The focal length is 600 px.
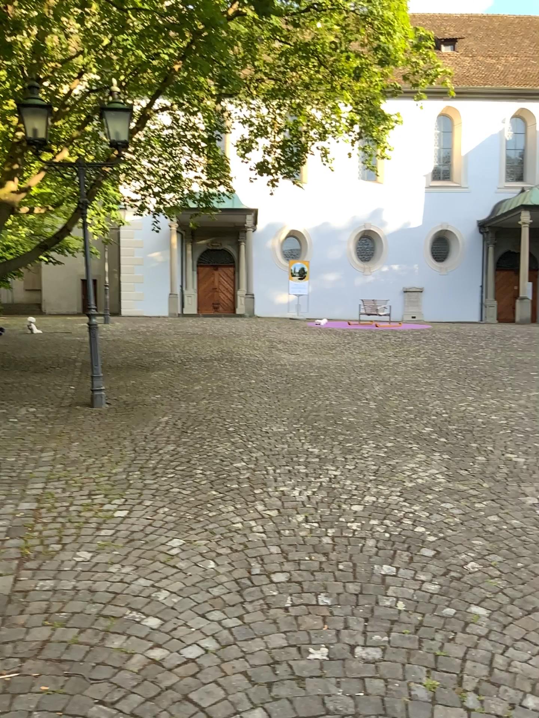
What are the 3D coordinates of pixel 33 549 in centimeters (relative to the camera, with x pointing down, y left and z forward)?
(104, 123, 314)

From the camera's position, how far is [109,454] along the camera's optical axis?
4914 mm

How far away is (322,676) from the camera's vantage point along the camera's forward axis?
209 centimetres

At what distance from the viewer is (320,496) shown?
12.7ft

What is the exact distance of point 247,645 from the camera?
7.43 ft

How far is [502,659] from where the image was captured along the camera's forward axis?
7.10ft

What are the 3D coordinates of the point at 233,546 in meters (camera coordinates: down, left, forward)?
(1.02, 0.18, 3.12)

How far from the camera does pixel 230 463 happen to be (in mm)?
4648

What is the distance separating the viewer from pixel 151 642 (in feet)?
7.50

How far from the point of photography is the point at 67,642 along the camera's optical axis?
230 cm

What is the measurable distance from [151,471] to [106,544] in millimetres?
1296

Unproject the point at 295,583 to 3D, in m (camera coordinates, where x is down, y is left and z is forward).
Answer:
(1.06, -0.12, 2.73)

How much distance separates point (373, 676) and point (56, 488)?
107 inches

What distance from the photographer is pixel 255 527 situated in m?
3.37
